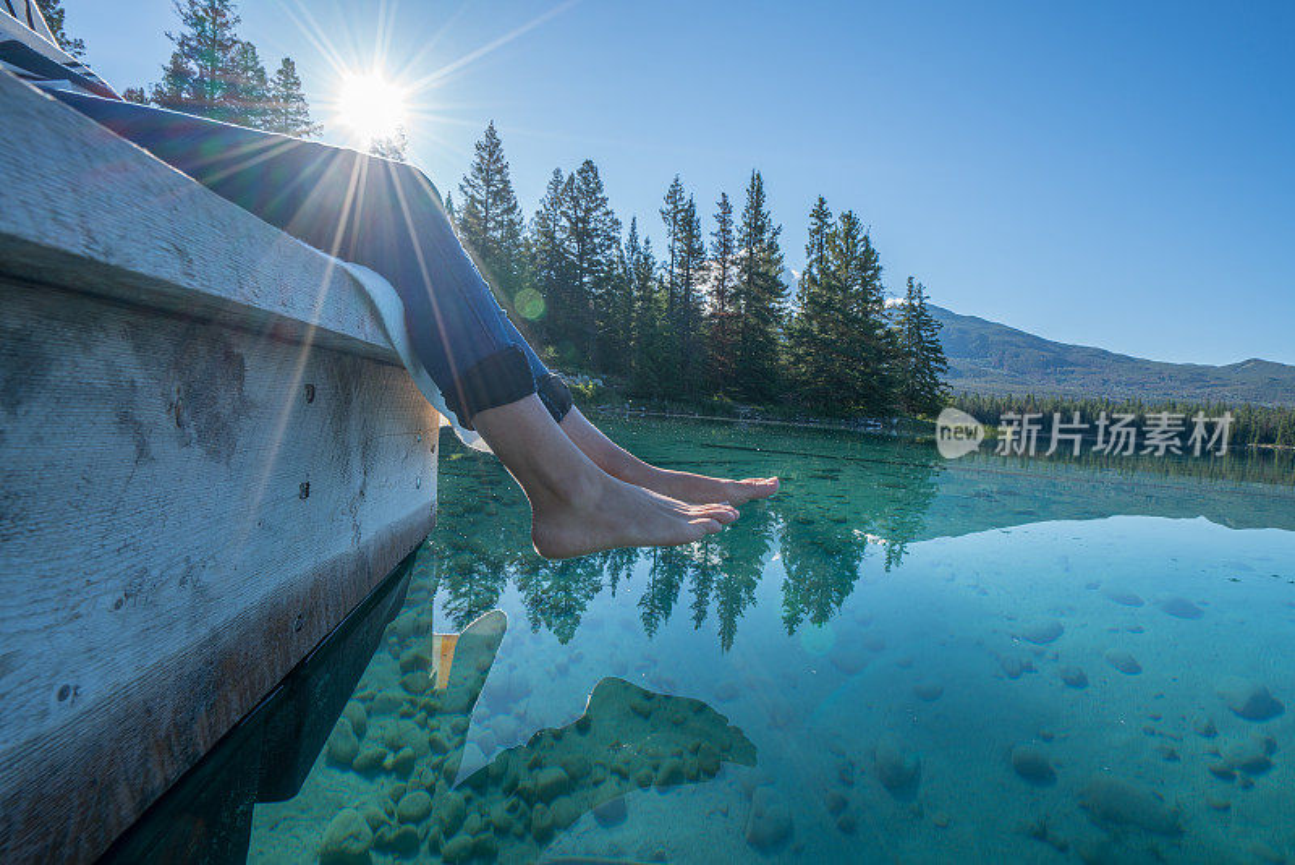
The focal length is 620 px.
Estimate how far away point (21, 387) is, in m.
1.67
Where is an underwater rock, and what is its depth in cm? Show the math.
Location: (1129, 805)
Edge pixels: (1083, 789), (1182, 828)
Apparent size = sqrt((1182 - 1083)^2 + (828 - 789)^2) = 106 px
Physical size: about 38.5 cm
Distance = focal length * physical size / apparent size = 620 * 38.5 / 106 = 225.2 cm
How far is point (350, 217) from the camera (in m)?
2.68
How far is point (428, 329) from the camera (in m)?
2.56
